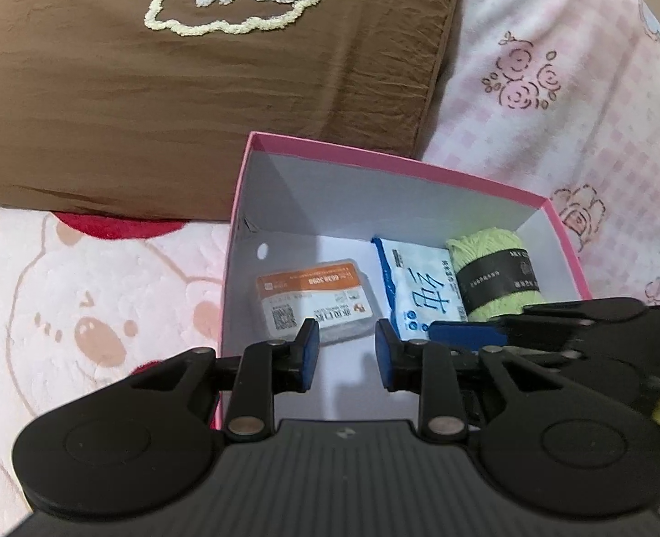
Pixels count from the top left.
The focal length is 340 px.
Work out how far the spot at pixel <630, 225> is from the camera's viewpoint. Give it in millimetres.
It's 292 mm away.
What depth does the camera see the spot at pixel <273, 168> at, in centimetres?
The spot at pixel <273, 168> sits about 23.8 cm away.
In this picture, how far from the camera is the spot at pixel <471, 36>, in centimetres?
About 24.6 cm from the camera.
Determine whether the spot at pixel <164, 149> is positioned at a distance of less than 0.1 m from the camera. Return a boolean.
False
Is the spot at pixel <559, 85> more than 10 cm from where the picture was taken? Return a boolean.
True
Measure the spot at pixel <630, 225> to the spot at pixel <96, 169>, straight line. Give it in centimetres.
About 57.0 cm.
